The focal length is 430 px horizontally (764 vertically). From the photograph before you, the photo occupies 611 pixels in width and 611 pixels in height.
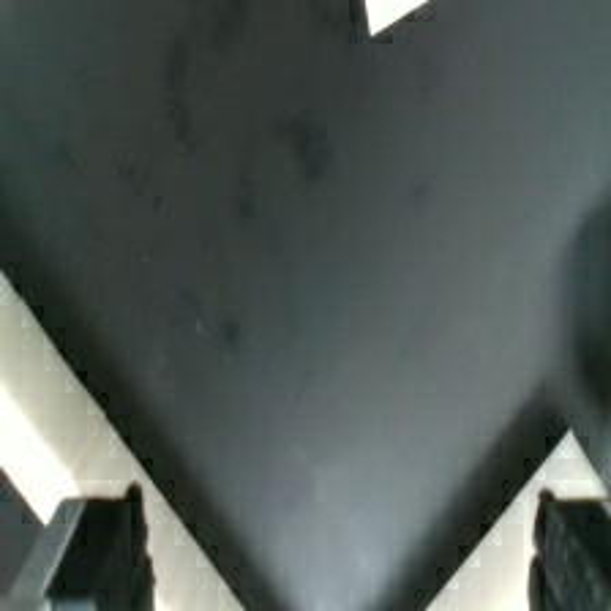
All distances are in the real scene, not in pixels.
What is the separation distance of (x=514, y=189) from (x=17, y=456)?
21.7cm

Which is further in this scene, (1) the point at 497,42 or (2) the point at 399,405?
(2) the point at 399,405

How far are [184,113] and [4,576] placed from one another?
7.76 inches

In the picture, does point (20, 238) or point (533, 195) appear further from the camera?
point (20, 238)

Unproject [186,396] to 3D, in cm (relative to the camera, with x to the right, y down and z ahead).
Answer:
(-5.9, 2.6, 20.7)

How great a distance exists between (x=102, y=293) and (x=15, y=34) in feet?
0.231

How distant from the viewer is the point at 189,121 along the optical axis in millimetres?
179

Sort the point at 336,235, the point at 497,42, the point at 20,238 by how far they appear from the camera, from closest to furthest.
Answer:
the point at 497,42 → the point at 336,235 → the point at 20,238

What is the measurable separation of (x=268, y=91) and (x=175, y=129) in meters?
0.041

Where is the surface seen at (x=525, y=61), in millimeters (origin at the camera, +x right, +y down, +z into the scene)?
(78, -49, 156)

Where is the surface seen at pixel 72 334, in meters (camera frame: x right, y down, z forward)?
(-0.115, 0.009, 0.209)

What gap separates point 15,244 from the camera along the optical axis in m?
0.203

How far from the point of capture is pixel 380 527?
0.207m

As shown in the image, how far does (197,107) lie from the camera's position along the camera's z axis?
6.97 inches

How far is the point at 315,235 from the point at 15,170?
0.450 ft

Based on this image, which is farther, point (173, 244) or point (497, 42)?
point (173, 244)

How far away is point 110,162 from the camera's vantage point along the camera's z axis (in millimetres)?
187

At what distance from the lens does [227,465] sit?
0.694 feet

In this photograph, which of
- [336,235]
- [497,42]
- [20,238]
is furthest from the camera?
[20,238]

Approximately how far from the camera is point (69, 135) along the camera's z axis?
0.188 meters

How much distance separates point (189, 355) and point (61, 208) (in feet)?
0.223

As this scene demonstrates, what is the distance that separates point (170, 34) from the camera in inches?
6.79

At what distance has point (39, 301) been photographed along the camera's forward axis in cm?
20.7
